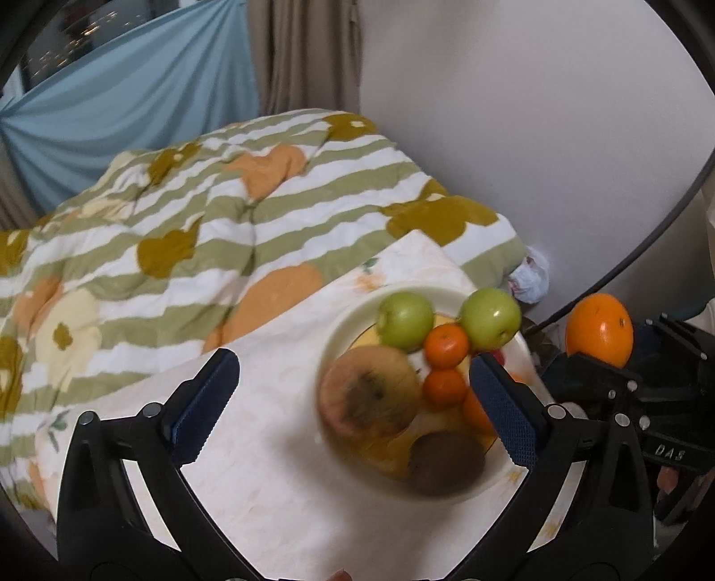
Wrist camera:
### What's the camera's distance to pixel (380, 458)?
18.6 cm

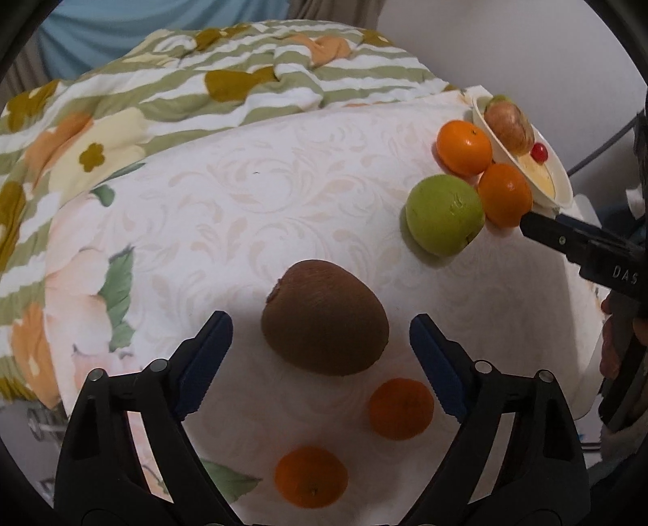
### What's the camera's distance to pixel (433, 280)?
16.1 cm

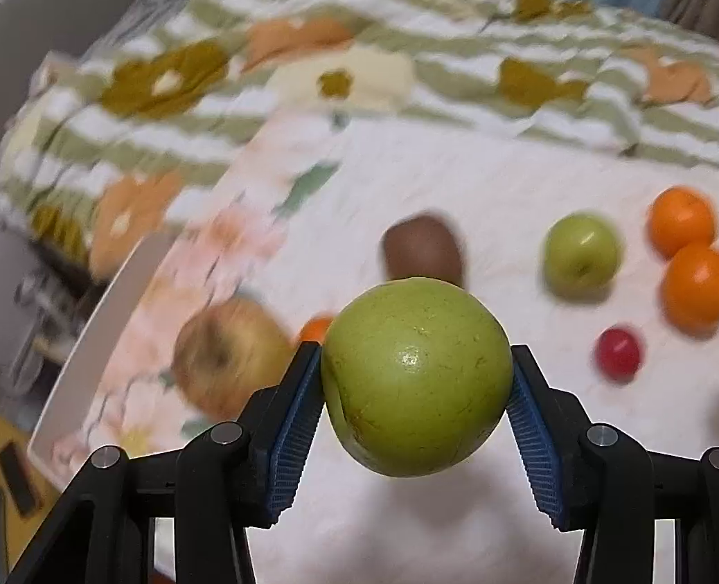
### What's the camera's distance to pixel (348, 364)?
9.2 cm

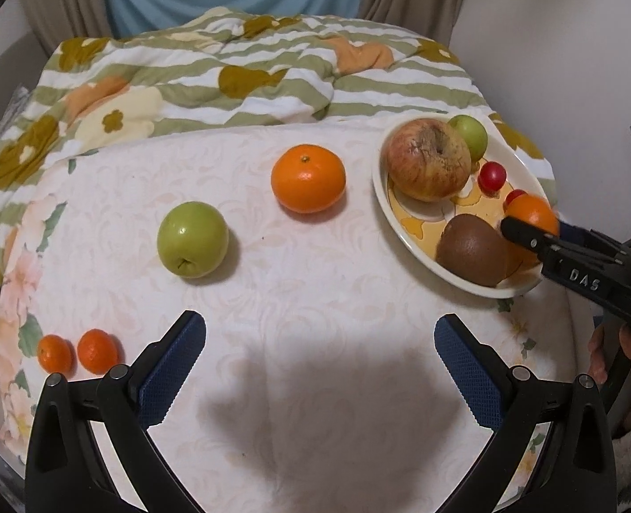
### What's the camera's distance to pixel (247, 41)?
70.7 cm

